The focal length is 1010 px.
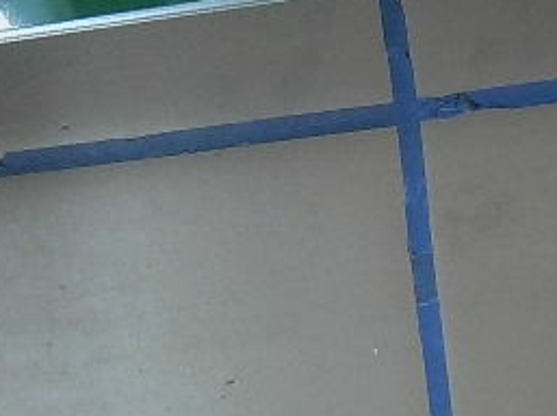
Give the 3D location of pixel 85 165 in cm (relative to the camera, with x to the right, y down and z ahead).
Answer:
(-8.2, -1.7, 44.4)

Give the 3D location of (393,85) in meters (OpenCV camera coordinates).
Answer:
(0.048, -0.051, 0.428)

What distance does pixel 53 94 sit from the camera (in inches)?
17.35

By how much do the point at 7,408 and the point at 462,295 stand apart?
21.1 centimetres

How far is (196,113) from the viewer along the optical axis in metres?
0.437

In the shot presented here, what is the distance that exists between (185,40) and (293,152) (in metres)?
0.064

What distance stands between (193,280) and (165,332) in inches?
1.07

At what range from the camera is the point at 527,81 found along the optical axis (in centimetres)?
42.4

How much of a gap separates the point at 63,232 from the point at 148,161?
0.049 m

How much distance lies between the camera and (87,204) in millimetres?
446

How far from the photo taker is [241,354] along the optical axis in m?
0.449

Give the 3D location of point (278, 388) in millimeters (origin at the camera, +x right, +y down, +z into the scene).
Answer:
(0, 81, 450)

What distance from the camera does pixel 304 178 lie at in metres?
0.437

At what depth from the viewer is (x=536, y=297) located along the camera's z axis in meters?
0.435

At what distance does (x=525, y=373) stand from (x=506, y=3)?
16.1 cm

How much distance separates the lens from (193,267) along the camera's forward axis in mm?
446

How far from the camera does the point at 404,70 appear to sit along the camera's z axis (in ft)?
1.402

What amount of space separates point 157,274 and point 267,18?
4.69 inches
